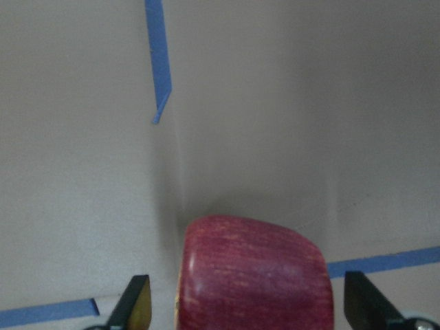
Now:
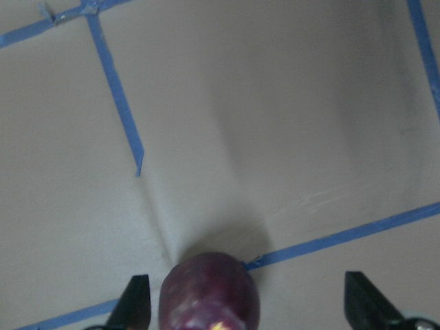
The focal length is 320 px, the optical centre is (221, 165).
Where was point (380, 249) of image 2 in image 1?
out of view
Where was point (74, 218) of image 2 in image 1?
[46, 167]
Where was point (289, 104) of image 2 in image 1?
[378, 68]
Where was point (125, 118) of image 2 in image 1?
[154, 38]
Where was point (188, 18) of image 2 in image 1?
out of view
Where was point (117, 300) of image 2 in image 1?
[83, 300]
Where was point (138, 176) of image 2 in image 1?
[155, 123]
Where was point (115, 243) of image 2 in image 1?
[99, 215]
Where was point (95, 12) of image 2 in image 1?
out of view
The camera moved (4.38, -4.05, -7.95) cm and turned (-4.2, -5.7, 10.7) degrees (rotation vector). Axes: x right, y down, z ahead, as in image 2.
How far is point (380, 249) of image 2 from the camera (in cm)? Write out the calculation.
Same point in image 1: out of view, so can't triangulate
Depth ≈ 26.4 cm
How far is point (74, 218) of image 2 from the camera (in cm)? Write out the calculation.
Same point in image 1: (46, 167)
Lens distortion: small
Without the rotation = (46, 167) rotated by (4.2, 5.7, -10.7) degrees = (86, 172)
Shift in y = 172 − 218 = -46 px
Pixels from centre = 172 − 165 = 7 px
Depth = (focal length × move down − pixels from centre × move ahead) / shift = (320 × (-4.05) − 7 × (-7.95)) / (-46) = (-1296 − (-55.65)) / (-46) = -1240.35 / (-46) = 27.0 cm
